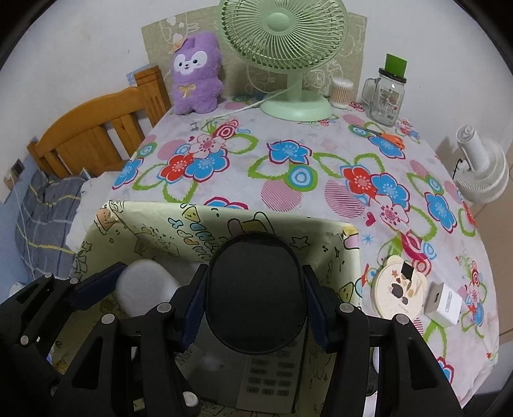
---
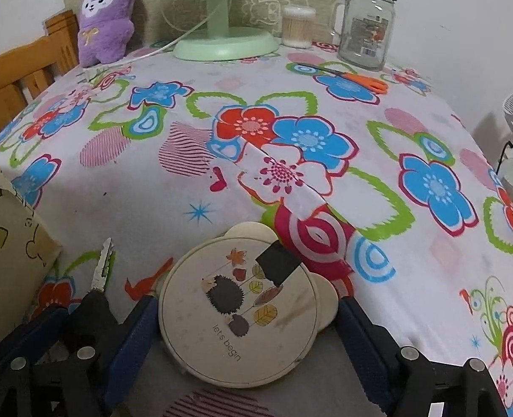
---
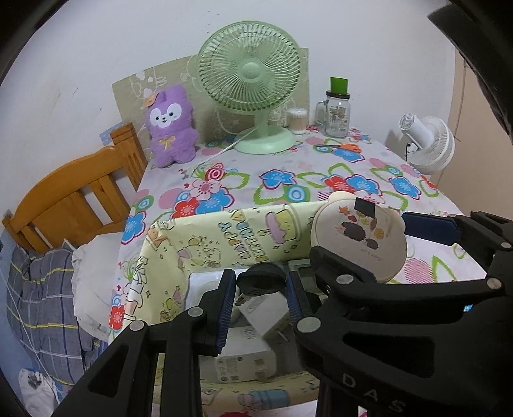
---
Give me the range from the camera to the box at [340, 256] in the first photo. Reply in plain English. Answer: Maybe 10.8 centimeters.
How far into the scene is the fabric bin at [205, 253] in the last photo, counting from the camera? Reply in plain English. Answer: Somewhere near 20.4 centimeters.
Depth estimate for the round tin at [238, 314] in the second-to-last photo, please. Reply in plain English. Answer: I'd say 10.5 centimeters.
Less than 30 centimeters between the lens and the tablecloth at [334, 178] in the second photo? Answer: Yep.
